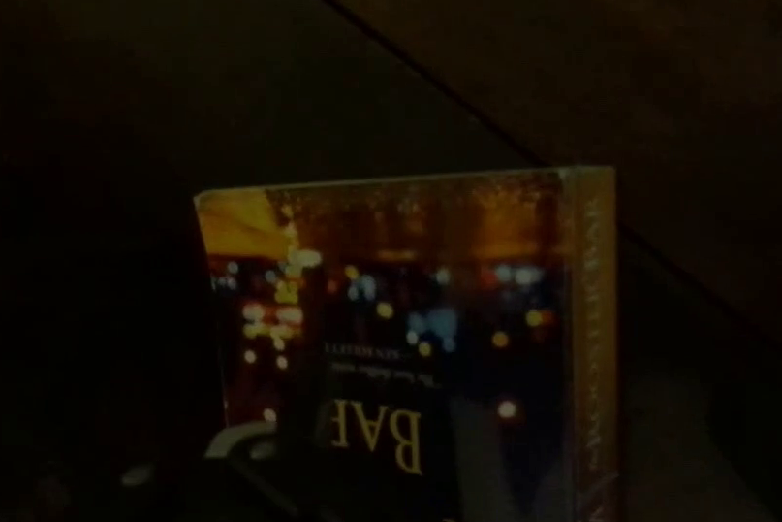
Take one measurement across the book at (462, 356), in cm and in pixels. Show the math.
Actual size ≈ 10.8 cm
Edge pixels: (222, 372), (616, 347)
Size in the image = √((616 - 222)² + (372 - 347)²) = 395 px
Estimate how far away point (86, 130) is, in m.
0.26
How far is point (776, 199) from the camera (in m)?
0.15
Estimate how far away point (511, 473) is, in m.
0.16
